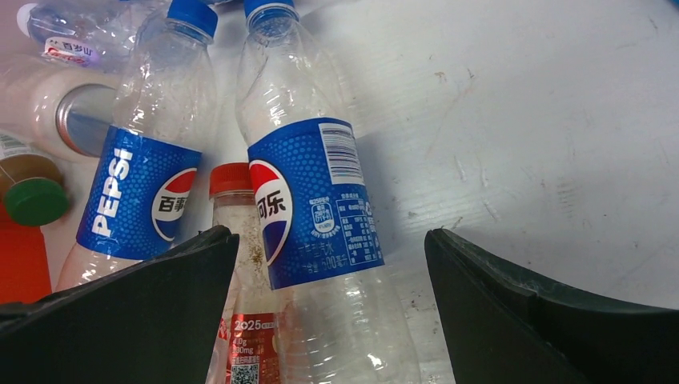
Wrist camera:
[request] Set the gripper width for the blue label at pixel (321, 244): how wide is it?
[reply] 2.1 inches
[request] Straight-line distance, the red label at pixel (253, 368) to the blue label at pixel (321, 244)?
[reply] 2.9 inches
